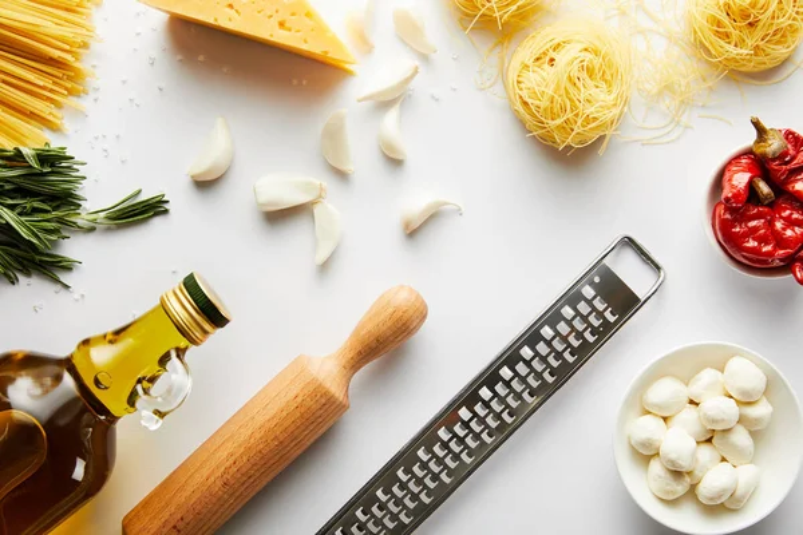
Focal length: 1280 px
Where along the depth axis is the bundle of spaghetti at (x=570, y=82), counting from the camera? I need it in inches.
25.4 inches
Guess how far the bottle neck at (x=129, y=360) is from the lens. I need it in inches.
22.8 inches
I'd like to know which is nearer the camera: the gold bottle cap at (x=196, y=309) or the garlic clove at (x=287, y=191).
The gold bottle cap
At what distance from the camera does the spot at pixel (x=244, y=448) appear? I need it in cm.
63.3 centimeters
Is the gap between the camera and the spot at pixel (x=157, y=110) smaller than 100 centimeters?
Yep
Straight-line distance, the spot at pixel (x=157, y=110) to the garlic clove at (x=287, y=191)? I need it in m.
0.082 meters
